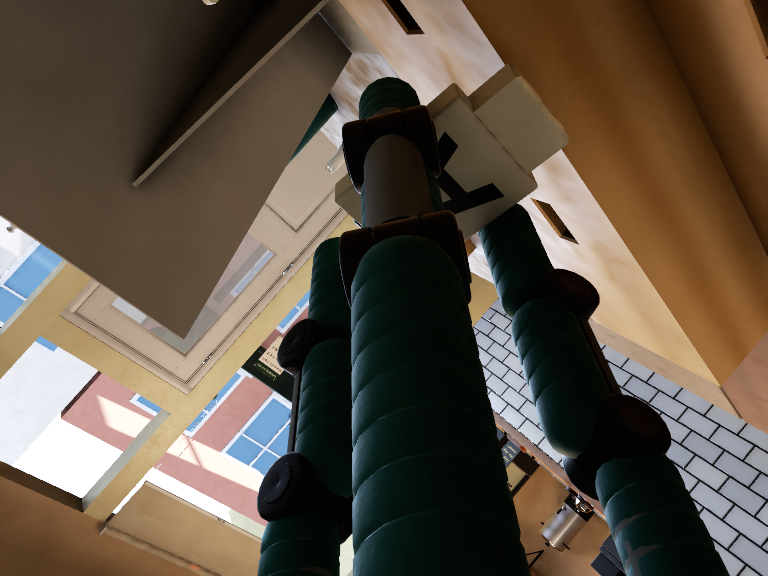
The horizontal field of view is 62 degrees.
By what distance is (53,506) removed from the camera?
151.06 inches

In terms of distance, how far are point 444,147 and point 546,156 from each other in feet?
0.09

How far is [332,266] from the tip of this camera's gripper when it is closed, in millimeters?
26

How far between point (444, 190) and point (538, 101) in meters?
0.03

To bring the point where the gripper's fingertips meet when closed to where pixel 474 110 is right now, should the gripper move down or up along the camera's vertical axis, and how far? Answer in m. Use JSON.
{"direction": "up", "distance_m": 0.027}

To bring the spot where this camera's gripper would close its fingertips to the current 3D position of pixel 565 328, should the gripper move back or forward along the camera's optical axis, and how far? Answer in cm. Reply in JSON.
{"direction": "back", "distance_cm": 3.1}

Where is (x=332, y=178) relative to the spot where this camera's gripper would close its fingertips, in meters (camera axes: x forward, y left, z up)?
(3.787, 0.327, 0.660)

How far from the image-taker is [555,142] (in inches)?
6.58

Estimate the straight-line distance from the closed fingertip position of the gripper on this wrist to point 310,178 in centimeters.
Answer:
380.8

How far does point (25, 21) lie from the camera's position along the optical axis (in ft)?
1.24

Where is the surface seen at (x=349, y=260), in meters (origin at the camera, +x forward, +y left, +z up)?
(0.093, 0.005, 0.004)

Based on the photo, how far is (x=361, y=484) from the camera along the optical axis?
0.06 m

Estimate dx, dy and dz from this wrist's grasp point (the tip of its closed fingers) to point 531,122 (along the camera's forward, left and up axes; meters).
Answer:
(-0.012, -0.029, 0.025)

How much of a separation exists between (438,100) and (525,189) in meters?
0.03

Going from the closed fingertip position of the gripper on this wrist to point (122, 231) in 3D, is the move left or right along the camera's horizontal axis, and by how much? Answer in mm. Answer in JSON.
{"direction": "left", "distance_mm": 175}

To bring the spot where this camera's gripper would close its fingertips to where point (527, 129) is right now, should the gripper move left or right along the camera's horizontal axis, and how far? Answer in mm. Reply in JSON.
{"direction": "right", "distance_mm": 29}

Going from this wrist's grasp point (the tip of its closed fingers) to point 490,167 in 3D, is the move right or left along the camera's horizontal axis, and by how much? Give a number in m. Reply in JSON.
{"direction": "right", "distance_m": 0.020}

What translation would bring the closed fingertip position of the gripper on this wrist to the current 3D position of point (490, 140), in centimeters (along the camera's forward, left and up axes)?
(-0.9, -1.9, 2.1)

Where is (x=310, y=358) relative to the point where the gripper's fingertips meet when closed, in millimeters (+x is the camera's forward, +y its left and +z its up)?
(-20, 26, -35)

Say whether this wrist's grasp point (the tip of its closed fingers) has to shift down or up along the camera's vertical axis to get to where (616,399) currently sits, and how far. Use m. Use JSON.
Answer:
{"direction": "down", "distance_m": 0.040}
